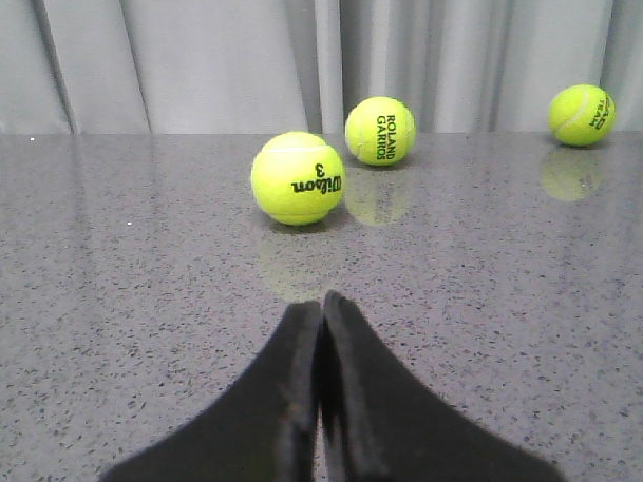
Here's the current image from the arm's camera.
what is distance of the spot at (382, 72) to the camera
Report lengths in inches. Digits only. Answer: 23.8
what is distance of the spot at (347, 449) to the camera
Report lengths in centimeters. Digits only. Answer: 7.6
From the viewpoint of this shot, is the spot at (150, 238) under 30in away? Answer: Yes.
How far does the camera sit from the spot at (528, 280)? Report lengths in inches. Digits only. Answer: 12.2
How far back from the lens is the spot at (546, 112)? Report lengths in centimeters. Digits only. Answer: 63.0
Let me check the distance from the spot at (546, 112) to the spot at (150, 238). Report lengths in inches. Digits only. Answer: 19.6
